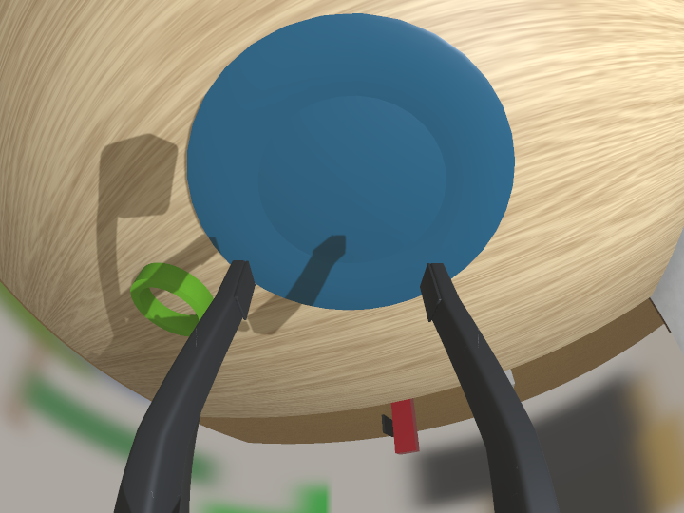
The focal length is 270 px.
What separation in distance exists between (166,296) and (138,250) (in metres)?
0.072

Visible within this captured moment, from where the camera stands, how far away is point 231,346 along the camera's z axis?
0.343 metres

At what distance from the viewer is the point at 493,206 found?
0.601 feet

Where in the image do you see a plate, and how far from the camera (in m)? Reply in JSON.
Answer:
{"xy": [350, 161], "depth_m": 0.174}

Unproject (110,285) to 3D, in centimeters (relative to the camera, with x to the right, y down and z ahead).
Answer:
(-30.2, 3.8, 26.8)

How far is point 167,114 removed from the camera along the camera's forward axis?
5.81 inches

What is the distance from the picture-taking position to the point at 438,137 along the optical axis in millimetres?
160

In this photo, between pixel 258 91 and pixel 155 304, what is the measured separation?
0.899ft

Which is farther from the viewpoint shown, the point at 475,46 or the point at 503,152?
the point at 503,152

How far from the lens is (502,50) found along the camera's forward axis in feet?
0.392

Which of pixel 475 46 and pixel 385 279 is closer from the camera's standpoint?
pixel 475 46

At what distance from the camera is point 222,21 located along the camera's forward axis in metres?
0.111

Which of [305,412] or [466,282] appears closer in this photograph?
[466,282]

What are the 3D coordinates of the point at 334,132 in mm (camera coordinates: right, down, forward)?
(-4, -78, 161)

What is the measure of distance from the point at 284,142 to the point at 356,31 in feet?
0.272

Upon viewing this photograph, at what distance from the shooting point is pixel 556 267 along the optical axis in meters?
0.246

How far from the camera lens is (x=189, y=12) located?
10.3cm

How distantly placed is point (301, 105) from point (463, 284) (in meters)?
0.220
